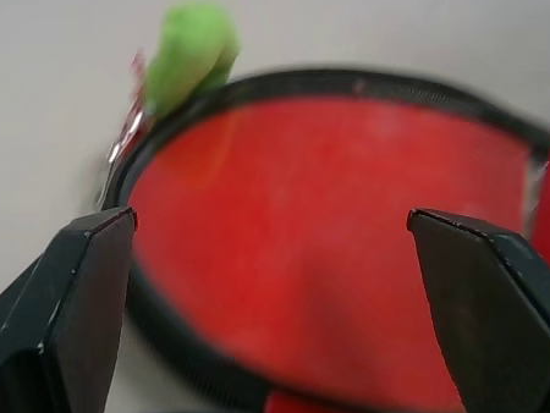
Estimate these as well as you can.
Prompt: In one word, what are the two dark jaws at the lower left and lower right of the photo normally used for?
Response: Gripping

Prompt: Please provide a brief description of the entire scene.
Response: A red, rounded case with a ribbed black border lies on a pale surface between two dark gripper jaws. A soft-looking bright green object and a shiny metallic piece are beside its upper left edge. The image is somewhat blurry.

Prompt: For the log: distance between the surface at (476, 221) and the case at (333, 231)? (Unit: centimetres)
Response: 9.0 cm.

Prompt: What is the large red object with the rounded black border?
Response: A case

